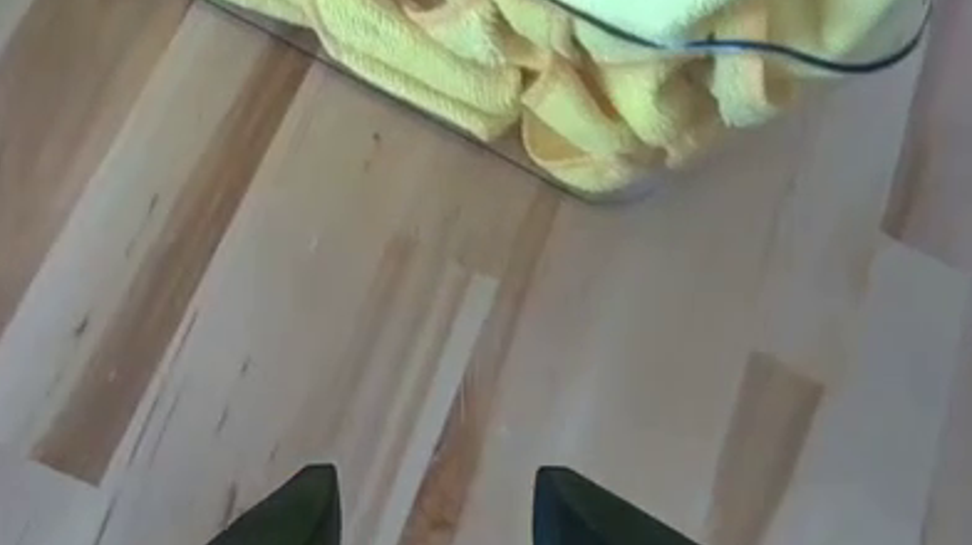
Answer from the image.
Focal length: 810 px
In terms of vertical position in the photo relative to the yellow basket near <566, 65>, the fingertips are further down.
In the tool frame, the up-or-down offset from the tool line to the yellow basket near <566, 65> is 5.9 cm up.
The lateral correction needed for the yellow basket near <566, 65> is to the right.
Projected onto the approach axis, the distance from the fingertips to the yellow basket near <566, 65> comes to 13.8 cm.
